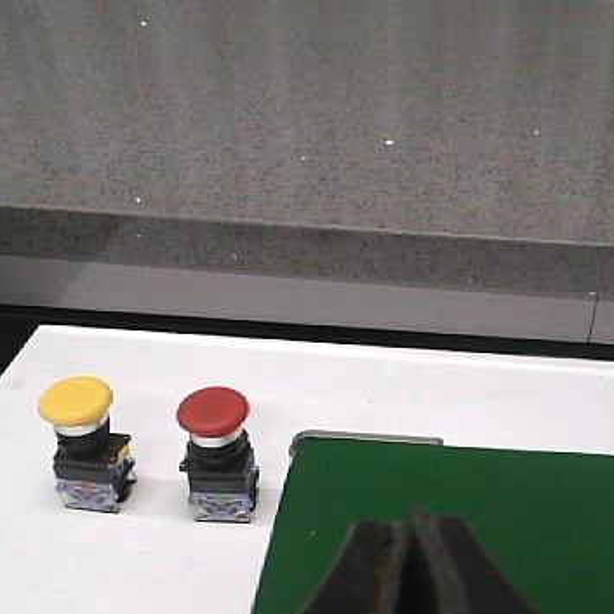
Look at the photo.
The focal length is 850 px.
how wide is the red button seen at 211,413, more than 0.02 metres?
yes
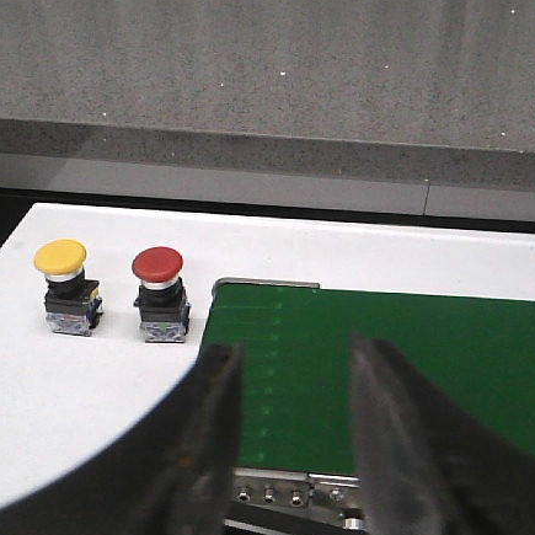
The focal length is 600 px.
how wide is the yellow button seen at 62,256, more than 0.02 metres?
yes
